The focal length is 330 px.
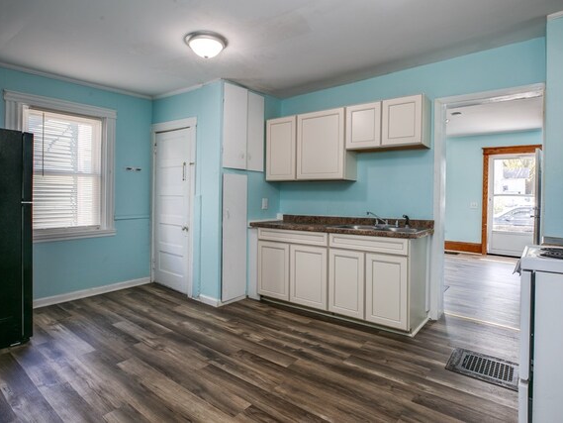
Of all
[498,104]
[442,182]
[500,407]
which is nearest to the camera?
[500,407]

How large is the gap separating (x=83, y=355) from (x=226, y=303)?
1574 millimetres

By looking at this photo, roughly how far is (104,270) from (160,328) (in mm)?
1593

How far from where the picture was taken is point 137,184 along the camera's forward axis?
457 cm

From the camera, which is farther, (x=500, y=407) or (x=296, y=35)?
(x=296, y=35)

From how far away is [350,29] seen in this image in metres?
2.67

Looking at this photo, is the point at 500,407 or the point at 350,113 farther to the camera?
the point at 350,113

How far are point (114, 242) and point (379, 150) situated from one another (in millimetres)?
3501

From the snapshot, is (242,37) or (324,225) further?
(324,225)

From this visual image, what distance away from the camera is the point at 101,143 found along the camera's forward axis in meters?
4.21

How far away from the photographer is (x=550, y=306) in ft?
5.10

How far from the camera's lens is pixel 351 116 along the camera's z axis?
3.55 m

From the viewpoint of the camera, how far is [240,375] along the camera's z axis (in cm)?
236

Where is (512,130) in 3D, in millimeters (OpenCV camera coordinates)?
(4632, -1631, 6793)

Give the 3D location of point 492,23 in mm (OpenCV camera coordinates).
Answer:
(1631, -1456, 2614)

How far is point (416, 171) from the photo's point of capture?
3518mm

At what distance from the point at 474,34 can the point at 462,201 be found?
214 inches

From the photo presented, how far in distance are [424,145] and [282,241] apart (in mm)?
1784

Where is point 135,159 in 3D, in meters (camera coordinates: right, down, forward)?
(-2.00, -0.70, 4.53)

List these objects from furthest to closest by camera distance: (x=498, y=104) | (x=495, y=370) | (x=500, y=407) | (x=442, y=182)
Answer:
1. (x=498, y=104)
2. (x=442, y=182)
3. (x=495, y=370)
4. (x=500, y=407)

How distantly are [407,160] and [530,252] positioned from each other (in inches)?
74.2

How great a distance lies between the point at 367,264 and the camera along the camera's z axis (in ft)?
10.4

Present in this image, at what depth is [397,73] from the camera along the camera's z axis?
3.61 m
